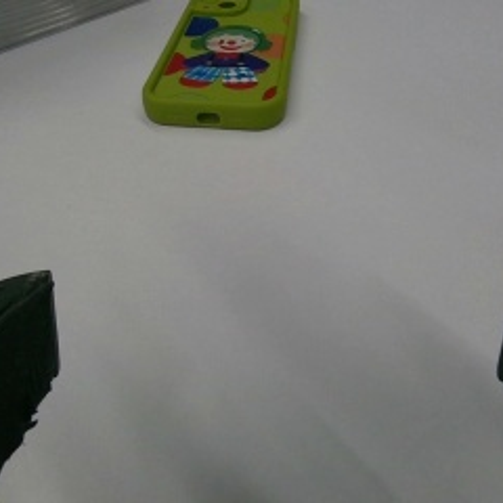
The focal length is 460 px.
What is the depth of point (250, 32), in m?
0.281
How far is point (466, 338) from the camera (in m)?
0.152
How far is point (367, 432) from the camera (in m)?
0.134
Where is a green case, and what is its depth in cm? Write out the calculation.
Pixel: (214, 86)
Endpoints: (160, 57), (289, 66)
Size in the image = sqrt((289 - 160)**2 + (66 - 57)**2) = 129 px
Actual size ~ 7.4 cm
Distance from the camera = focal length * actual size / size in the image = 460 * 7.4 / 129 = 26.4 cm
